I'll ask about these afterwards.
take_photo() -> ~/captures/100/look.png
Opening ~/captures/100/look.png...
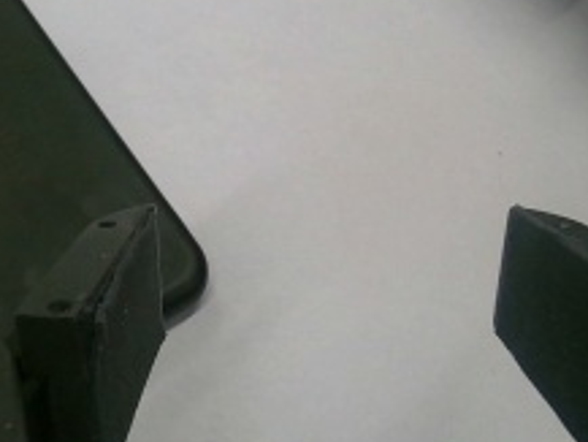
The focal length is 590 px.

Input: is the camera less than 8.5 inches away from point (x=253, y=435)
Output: Yes
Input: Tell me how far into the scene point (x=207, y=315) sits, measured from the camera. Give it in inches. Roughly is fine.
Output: 7 inches
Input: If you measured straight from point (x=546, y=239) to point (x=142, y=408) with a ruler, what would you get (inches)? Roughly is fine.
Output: 4 inches
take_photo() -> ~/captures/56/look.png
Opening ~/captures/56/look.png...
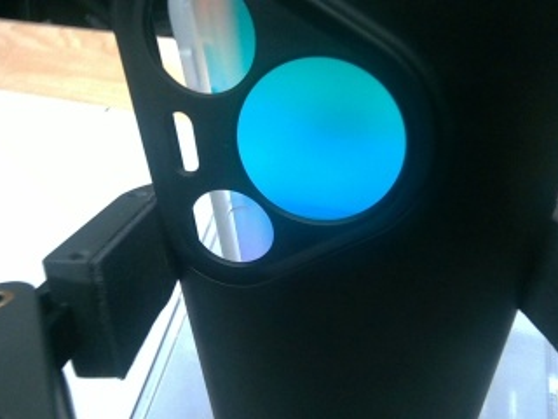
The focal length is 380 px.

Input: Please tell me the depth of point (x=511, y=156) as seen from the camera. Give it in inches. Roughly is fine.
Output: 3 inches
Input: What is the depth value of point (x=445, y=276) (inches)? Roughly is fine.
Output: 3 inches
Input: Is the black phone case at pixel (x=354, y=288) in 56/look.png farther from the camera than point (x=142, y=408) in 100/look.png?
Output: No
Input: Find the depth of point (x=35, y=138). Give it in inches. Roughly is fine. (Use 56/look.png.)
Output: 10 inches
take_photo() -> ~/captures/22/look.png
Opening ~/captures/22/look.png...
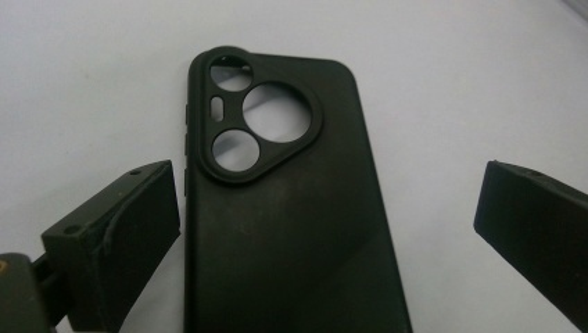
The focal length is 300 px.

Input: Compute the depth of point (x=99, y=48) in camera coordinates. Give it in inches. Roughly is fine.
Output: 5 inches
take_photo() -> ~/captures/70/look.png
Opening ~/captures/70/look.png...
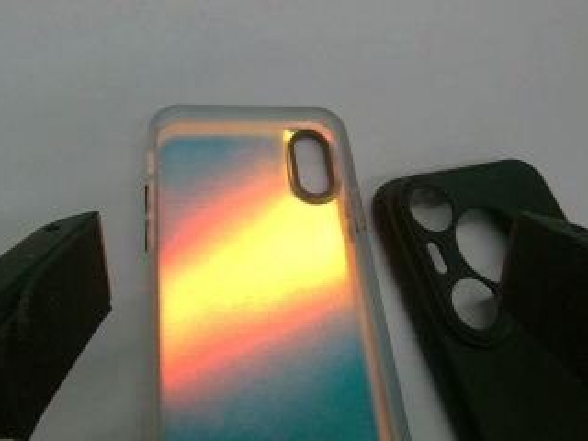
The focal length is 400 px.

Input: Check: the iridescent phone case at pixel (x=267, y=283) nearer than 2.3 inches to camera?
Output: No
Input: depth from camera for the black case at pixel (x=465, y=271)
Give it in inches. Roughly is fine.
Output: 6 inches
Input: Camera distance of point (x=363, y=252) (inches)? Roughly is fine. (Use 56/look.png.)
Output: 3 inches
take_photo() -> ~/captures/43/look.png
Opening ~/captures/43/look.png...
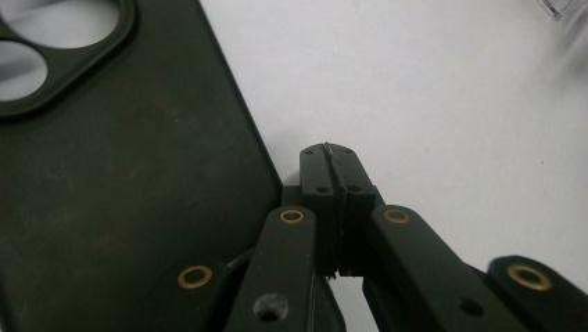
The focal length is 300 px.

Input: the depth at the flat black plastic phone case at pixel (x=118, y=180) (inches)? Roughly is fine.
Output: 3 inches
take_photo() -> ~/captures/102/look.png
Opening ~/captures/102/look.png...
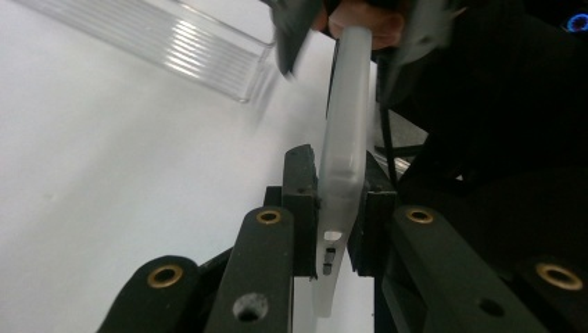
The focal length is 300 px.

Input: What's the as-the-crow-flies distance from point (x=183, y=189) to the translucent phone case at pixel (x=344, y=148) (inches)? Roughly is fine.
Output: 7 inches
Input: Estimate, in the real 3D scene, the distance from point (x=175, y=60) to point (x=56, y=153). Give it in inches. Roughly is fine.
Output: 6 inches
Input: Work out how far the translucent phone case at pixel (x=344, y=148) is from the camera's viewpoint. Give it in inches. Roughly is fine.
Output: 3 inches
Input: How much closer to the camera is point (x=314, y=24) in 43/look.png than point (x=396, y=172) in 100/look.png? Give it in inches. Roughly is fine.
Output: 3 inches
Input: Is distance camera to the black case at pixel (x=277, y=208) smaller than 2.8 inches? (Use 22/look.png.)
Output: No
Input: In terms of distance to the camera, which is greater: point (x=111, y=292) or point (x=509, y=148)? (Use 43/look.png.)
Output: Point (x=509, y=148)
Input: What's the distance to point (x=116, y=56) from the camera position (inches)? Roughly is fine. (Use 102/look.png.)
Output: 11 inches
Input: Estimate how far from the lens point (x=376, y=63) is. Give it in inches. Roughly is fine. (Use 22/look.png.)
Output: 7 inches
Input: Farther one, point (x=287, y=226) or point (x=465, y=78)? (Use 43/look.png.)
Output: Point (x=465, y=78)
